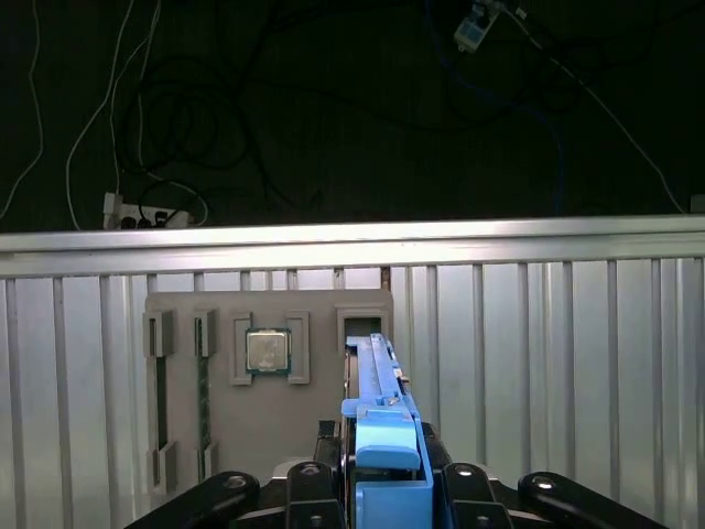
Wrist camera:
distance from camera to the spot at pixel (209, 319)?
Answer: About 343 millimetres.
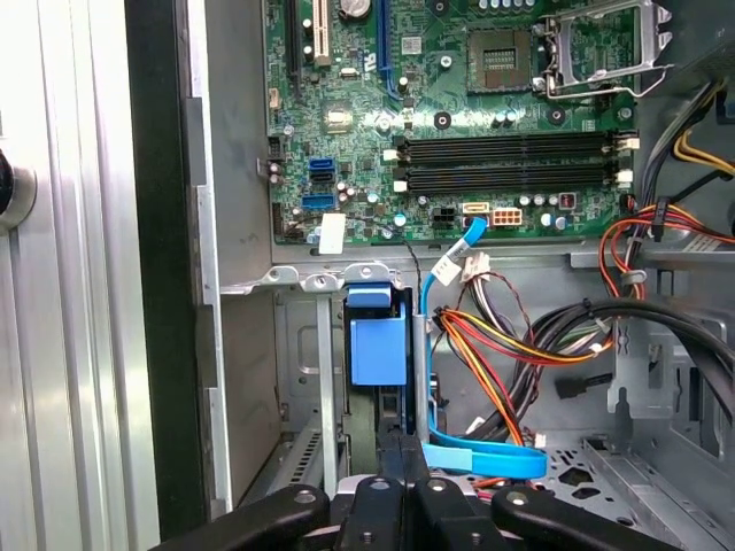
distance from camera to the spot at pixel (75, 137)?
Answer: About 343 millimetres.
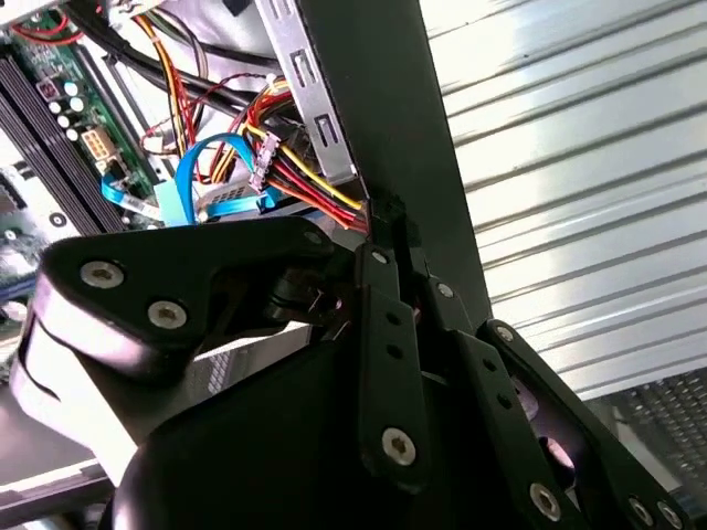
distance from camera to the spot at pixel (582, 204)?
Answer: About 368 millimetres.
